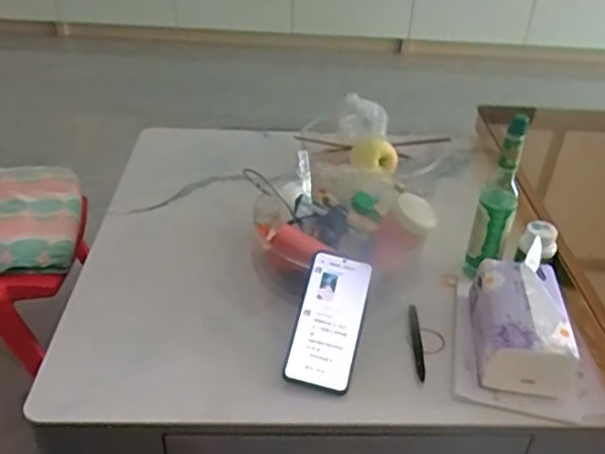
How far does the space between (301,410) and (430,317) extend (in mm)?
220

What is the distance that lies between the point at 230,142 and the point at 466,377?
2.163 feet

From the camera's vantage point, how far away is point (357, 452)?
681mm

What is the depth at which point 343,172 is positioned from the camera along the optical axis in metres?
1.002

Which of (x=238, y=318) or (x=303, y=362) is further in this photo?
(x=238, y=318)

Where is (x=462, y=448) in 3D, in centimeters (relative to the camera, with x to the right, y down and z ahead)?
(18.1, 25.0, 68.8)

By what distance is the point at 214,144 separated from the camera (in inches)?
45.86

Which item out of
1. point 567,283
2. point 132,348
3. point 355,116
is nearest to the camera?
point 132,348

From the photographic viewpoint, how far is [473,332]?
752 millimetres

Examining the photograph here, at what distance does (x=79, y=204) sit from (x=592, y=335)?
0.821 meters

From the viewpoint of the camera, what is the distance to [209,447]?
667 millimetres

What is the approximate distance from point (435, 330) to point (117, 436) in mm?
396

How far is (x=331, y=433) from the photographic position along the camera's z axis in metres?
0.664

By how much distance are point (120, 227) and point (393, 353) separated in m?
0.444

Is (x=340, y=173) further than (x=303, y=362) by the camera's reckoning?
Yes

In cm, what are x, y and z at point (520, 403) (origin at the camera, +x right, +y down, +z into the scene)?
(24.4, 19.7, 68.2)

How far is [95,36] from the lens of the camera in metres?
2.346

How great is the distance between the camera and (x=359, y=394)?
2.247 feet

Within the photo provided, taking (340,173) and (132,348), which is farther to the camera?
(340,173)

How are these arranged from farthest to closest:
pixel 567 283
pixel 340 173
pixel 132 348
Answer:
pixel 340 173
pixel 567 283
pixel 132 348

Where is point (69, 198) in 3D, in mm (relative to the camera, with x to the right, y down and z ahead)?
(-400, -48, 1042)

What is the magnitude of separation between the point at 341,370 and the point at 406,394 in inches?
3.11

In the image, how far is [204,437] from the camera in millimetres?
661
